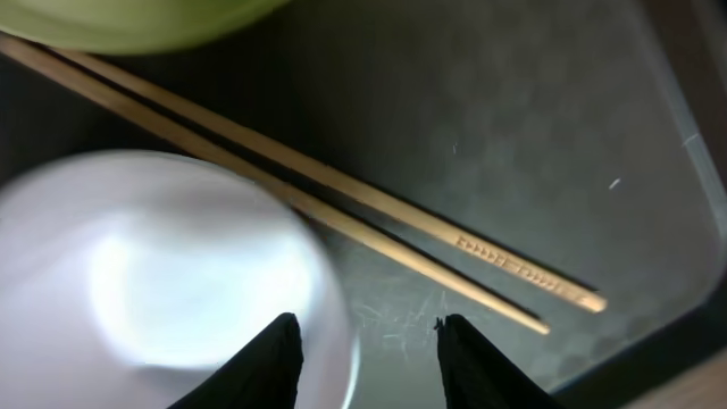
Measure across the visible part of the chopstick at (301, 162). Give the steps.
True size ≈ 24.2 cm
Edge pixels: (65, 50), (604, 307)
Size in pixels = √((604 − 65)² + (307 − 50)²) = 597 px
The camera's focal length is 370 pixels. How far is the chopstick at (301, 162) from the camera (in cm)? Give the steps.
Distance = focal length × true size / size in pixels = 370 × 24.2 / 597 = 15.0 cm
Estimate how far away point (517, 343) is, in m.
0.164
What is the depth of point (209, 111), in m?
0.142
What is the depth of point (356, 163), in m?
0.148
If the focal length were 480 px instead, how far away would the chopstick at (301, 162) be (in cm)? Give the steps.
Distance = focal length × true size / size in pixels = 480 × 24.2 / 597 = 19.5 cm
